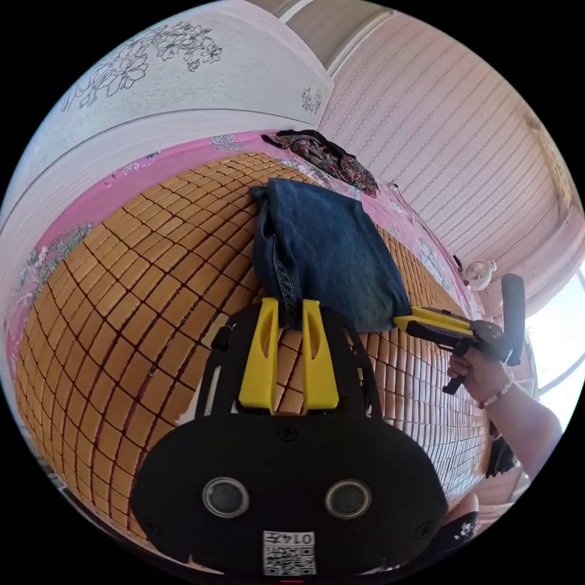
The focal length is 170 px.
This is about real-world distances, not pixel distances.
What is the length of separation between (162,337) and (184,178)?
0.27 metres

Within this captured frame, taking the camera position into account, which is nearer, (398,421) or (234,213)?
(398,421)

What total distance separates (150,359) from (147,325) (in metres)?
0.03

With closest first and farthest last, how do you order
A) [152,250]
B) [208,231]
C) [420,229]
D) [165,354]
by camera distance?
1. [165,354]
2. [152,250]
3. [208,231]
4. [420,229]

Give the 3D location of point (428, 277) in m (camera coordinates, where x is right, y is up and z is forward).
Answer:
(0.420, 0.066, 0.442)

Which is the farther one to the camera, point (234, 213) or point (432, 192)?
point (432, 192)

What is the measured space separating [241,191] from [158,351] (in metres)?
0.27

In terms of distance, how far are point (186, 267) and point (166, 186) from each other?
0.577 ft

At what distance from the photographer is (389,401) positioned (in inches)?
6.84

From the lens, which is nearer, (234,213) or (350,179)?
(234,213)

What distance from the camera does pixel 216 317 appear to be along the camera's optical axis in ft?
0.48

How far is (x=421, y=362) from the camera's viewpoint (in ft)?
0.77

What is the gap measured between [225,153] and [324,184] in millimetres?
287

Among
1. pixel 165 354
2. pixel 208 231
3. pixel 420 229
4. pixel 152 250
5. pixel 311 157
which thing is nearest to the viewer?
pixel 165 354

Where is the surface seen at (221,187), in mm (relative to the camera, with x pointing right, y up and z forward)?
(-122, 186, 237)

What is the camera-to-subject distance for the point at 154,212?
0.16 m

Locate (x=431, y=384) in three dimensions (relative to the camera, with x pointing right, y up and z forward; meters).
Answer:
(0.241, -0.150, 0.222)

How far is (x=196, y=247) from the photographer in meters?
0.17

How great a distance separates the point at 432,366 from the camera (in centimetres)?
24.4

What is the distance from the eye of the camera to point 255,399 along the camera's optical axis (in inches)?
2.37

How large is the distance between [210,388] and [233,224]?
0.665 feet

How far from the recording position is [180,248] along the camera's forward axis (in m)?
0.16

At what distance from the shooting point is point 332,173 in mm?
524
